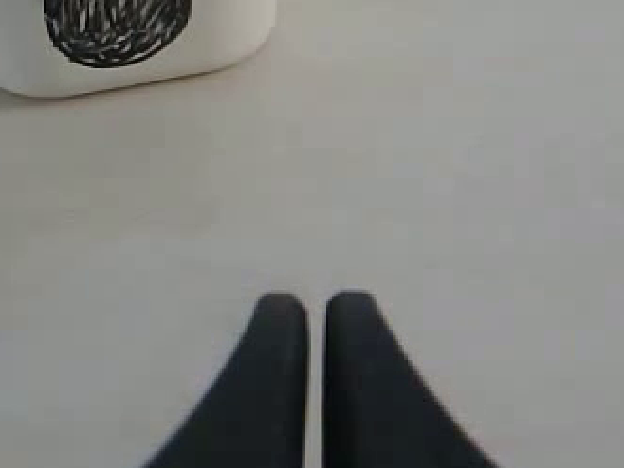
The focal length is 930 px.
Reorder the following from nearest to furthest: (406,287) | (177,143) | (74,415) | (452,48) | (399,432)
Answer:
(399,432) < (74,415) < (406,287) < (177,143) < (452,48)

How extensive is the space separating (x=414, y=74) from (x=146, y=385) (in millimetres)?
219

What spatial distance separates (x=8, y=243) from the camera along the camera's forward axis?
15.50 inches

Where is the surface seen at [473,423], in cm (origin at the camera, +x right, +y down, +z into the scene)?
(5.4, 6.3, 32.4)

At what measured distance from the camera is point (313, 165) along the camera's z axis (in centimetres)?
42.3

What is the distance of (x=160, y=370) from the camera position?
1.131 ft

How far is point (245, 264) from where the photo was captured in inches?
14.99

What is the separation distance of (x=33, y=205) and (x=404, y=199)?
161 mm

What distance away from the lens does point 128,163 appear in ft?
1.404

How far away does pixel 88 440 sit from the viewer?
1.067 feet

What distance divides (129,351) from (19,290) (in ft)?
0.188

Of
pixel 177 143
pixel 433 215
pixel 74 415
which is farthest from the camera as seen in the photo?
pixel 177 143

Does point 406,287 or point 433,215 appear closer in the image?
point 406,287

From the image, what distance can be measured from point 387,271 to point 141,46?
0.563 feet

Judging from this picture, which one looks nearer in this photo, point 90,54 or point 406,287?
point 406,287

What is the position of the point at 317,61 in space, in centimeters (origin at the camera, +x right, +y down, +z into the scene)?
(0.3, -9.1, 48.5)

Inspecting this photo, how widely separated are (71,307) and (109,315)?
0.016 m

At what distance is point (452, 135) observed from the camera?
0.437 metres

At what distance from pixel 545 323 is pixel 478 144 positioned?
0.106m

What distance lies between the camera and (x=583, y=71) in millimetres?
472

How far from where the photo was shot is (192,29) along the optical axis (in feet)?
1.480

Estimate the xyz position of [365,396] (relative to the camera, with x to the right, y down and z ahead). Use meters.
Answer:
(0.005, 0.015, 0.092)

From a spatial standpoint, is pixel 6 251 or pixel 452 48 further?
pixel 452 48
